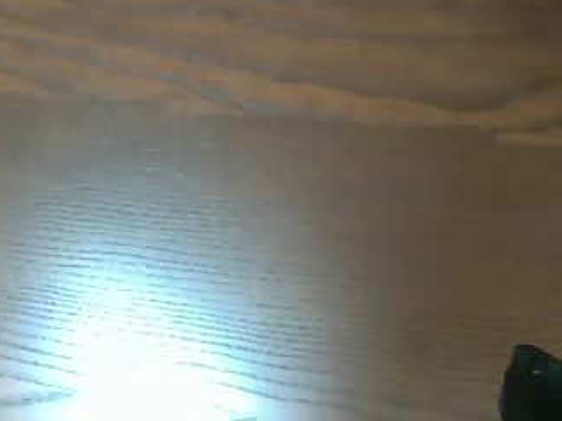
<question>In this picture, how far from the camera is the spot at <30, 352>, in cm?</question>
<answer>33.6 centimetres.</answer>
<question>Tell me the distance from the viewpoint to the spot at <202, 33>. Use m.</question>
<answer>0.303 metres.</answer>
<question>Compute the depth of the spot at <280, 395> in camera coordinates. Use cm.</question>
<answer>34.5 centimetres.</answer>
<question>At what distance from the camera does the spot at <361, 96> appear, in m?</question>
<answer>0.313 metres.</answer>
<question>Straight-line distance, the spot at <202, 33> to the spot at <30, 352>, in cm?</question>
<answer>21.8 centimetres.</answer>
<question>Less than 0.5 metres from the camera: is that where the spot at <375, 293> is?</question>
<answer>Yes.</answer>
